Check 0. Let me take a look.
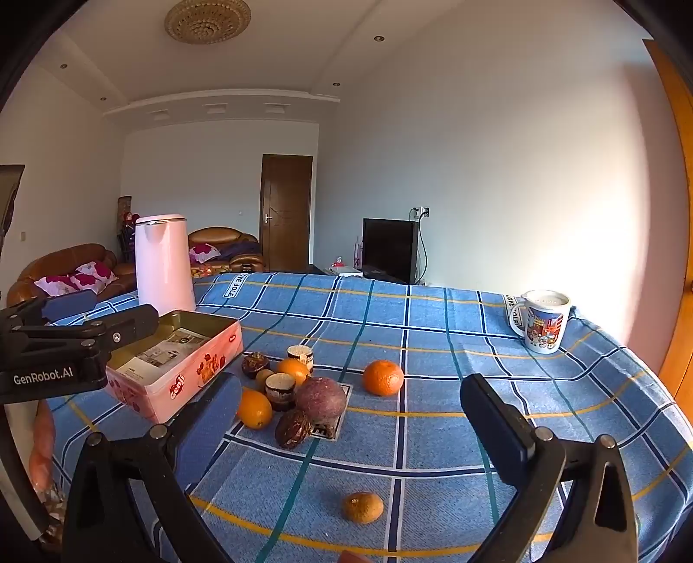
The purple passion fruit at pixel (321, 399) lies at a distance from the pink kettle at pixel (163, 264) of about 42.8 cm.
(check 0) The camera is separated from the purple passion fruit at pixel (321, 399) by 22.4 cm.
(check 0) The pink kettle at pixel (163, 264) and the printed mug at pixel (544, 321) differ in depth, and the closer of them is the printed mug.
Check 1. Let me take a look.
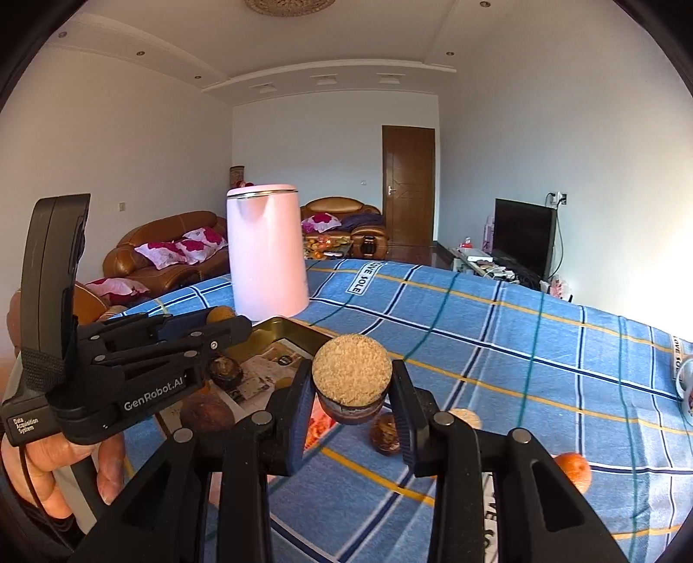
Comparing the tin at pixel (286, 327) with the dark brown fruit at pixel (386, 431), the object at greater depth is the tin.
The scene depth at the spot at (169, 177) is 254.2 cm.
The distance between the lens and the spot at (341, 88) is 331.4 cm.
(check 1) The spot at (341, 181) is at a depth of 398.6 cm.
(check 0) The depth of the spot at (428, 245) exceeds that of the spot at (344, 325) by 132.1 cm.
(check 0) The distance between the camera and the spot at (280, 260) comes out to 450.1 cm.
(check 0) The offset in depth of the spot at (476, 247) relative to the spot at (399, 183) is -65.8 cm.
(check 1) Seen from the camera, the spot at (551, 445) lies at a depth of 16.7 cm.
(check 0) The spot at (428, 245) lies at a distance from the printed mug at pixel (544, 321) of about 151.8 cm.
